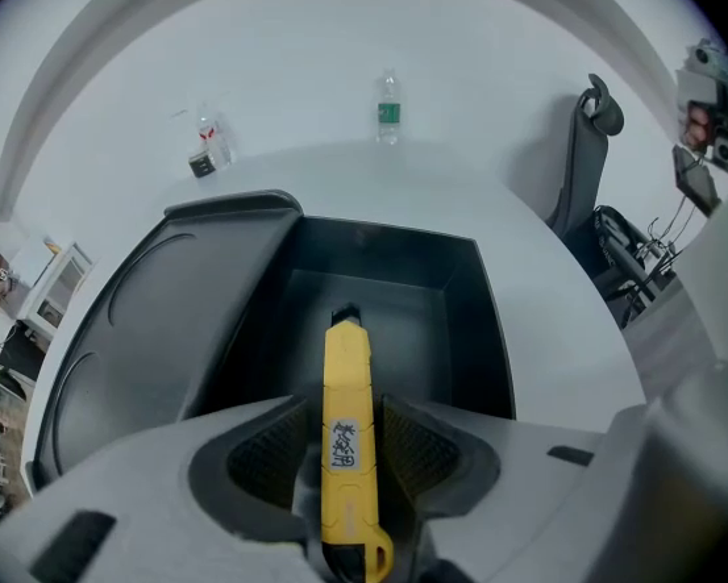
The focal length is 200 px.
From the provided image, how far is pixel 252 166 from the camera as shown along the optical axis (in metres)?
0.46

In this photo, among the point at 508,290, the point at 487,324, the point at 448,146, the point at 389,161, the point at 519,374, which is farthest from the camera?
the point at 448,146

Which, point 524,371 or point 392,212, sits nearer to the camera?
point 524,371

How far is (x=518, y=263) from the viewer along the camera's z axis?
0.20m

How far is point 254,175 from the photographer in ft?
1.30

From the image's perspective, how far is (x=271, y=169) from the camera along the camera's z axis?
414 millimetres

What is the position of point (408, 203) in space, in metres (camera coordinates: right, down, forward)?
(0.067, -0.130, 0.281)

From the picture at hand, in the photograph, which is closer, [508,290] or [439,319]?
[439,319]

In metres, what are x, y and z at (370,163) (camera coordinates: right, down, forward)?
(0.018, -0.283, 0.402)

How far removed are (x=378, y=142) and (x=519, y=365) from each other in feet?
2.18

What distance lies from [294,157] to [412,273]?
1.715 ft

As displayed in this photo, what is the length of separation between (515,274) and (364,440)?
22.1 centimetres

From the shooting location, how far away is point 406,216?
0.841ft

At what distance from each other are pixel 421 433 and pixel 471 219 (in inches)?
11.11

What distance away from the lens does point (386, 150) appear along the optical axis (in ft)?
1.57

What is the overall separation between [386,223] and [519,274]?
16.7 centimetres

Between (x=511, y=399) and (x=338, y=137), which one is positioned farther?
(x=338, y=137)

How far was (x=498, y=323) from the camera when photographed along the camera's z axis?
9.2 centimetres

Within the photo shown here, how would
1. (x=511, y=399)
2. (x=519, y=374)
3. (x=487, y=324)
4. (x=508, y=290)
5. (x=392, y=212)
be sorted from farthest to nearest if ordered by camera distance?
(x=392, y=212)
(x=508, y=290)
(x=519, y=374)
(x=487, y=324)
(x=511, y=399)

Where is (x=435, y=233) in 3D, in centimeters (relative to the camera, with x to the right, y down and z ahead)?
(4.8, -3.9, 12.8)

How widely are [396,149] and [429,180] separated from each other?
237 millimetres

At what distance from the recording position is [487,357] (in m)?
0.10

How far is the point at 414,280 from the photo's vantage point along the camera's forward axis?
161 mm
